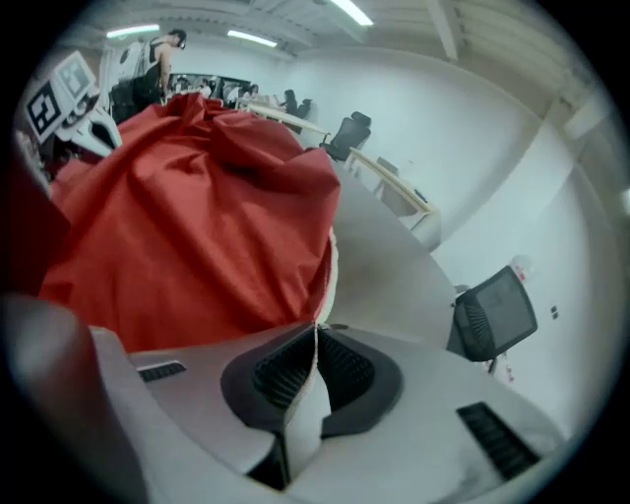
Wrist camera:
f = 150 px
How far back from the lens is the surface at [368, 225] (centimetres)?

29.7 centimetres

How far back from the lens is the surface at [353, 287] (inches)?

6.9 inches

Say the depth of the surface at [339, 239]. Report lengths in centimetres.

22.7 centimetres

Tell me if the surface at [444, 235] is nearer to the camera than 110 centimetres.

nope

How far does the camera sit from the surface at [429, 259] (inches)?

13.4 inches

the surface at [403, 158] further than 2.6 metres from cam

nope

